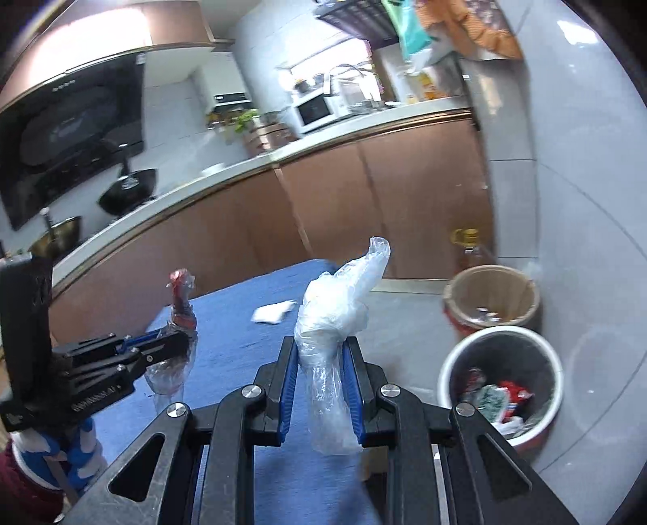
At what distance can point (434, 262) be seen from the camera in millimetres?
943

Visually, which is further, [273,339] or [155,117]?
[155,117]

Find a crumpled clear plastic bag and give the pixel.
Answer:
[335,307]

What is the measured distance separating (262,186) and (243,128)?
2.247 feet

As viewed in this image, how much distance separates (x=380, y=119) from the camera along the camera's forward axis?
0.73 meters

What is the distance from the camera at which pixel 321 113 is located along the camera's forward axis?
1.31m

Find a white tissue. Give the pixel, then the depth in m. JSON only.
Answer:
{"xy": [273, 312], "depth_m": 0.453}

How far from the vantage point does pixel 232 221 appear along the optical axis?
94.3cm

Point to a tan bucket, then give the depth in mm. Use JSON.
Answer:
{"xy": [491, 296], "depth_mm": 658}

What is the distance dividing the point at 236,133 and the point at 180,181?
1.812 ft

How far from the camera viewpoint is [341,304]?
131 mm

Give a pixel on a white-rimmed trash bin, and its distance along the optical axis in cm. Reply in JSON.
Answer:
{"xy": [500, 376], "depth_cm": 40.9}

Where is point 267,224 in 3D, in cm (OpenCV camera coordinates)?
(-23.2, -25.1, 108.5)

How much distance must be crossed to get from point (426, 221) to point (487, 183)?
0.28 metres

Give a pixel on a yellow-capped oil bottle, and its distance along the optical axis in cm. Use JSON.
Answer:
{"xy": [469, 246], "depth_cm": 72.3}

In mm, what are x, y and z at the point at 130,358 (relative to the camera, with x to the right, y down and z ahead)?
(-123, 51, 122)

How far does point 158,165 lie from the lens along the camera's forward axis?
3.628ft

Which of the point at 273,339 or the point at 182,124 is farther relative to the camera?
the point at 182,124

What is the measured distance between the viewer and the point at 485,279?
645mm

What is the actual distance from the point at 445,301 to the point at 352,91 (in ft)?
4.14

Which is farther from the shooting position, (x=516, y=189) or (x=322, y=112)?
(x=322, y=112)

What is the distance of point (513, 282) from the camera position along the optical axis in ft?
1.89
